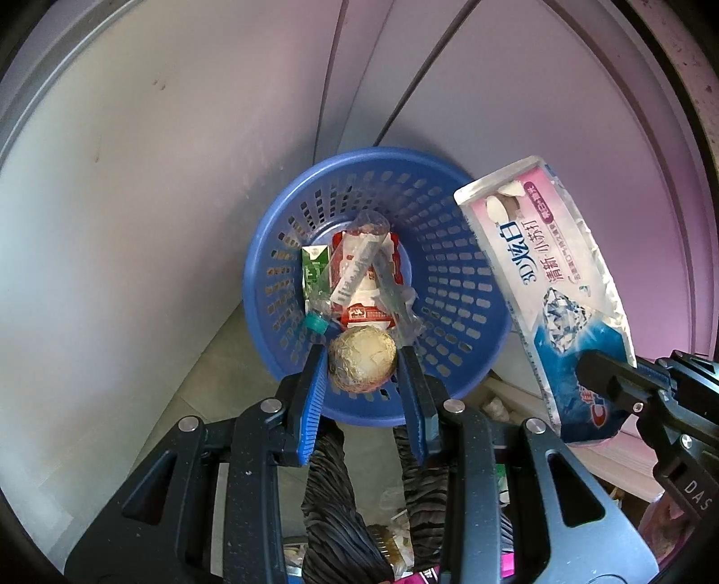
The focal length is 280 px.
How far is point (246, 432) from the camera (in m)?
0.060
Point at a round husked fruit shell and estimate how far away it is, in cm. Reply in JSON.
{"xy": [363, 356], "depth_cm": 10.9}
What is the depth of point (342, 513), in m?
0.342
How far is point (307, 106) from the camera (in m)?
0.204
